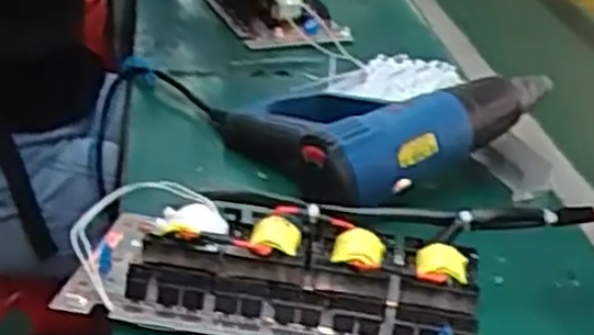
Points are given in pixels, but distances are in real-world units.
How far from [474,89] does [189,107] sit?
27.9 cm

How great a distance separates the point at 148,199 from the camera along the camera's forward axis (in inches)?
26.00

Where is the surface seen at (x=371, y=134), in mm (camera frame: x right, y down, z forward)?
(60, -27, 691)

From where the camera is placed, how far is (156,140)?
32.28 inches

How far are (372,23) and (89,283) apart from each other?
26.43 inches

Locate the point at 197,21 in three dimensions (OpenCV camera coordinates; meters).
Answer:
(-0.124, -0.182, 1.083)

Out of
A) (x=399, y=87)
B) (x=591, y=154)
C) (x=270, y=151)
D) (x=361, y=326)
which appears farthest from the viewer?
(x=591, y=154)

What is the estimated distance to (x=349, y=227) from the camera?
2.023 feet

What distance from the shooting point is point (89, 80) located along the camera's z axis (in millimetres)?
1145

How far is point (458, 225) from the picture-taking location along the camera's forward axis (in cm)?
61.0

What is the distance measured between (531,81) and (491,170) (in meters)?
0.10

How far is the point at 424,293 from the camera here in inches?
23.59

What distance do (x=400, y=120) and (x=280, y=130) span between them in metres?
0.11

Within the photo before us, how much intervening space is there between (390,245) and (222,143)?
238 mm

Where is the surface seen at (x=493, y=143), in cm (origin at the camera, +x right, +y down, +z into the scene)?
(17.7, -2.2, 76.7)

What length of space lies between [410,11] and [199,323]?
689 millimetres

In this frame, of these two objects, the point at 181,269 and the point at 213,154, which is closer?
the point at 181,269

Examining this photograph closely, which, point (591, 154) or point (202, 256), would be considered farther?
point (591, 154)

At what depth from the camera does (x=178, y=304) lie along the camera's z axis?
1.886 ft

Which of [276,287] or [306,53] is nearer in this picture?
[276,287]

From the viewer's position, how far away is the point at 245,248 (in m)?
0.59

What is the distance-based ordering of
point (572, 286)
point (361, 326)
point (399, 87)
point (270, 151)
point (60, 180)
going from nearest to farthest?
1. point (361, 326)
2. point (572, 286)
3. point (270, 151)
4. point (399, 87)
5. point (60, 180)

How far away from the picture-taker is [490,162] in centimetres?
76.5
